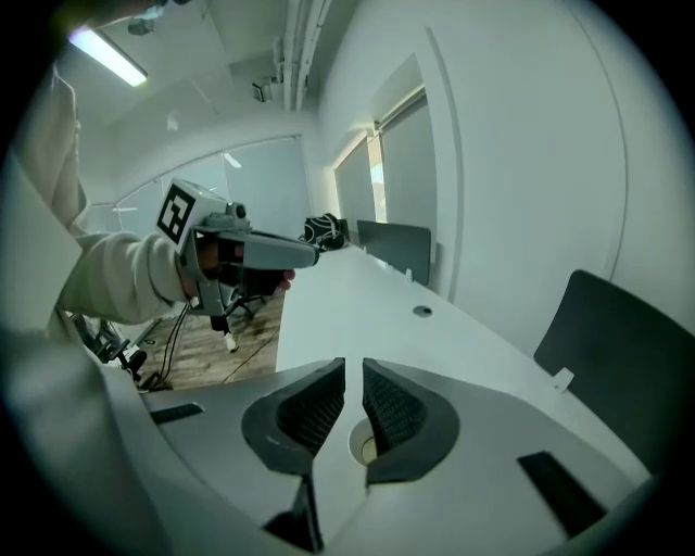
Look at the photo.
[INFO] distance camera to the point at (263, 162): 1904 mm
[INFO] closer to viewer the point at (265, 169) vs the point at (469, 287): the point at (469, 287)
[INFO] closer: the point at (442, 142) or the point at (454, 375): the point at (454, 375)
